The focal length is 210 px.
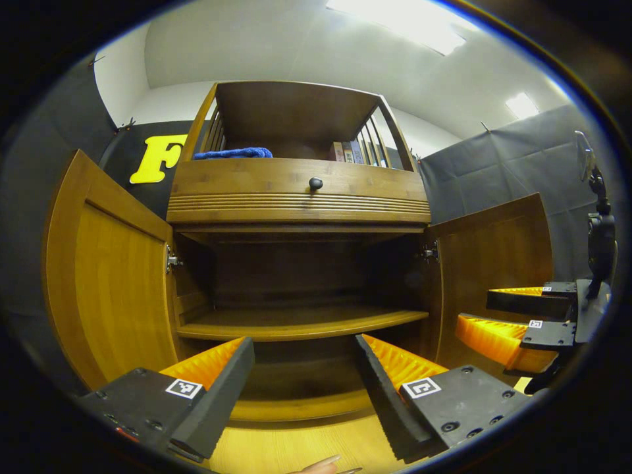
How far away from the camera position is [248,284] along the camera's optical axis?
2.272 feet

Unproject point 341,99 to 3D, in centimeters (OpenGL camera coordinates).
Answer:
(10.1, 56.0, -60.4)

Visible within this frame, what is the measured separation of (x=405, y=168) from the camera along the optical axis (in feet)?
1.651

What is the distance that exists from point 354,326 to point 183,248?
1.320 feet

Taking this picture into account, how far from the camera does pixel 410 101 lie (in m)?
1.645

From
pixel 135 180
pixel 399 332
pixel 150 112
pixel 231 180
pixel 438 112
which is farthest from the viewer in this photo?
pixel 438 112

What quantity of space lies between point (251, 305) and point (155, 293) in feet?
1.570

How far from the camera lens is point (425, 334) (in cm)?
40.1

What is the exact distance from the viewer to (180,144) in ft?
2.554

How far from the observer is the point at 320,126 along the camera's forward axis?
75.2cm

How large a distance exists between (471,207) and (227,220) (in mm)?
1202

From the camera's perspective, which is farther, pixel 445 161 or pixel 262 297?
pixel 445 161

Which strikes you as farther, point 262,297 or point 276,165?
point 262,297

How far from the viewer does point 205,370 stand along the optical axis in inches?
3.24

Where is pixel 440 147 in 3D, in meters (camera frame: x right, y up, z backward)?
(1.343, 1.075, -1.769)

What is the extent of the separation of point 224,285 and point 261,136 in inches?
27.51

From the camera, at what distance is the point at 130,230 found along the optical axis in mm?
173

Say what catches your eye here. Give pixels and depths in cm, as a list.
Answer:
- wooden shoe cabinet [303, 197]: 38.6 cm
- blue cloth [234, 153]: 41.8 cm
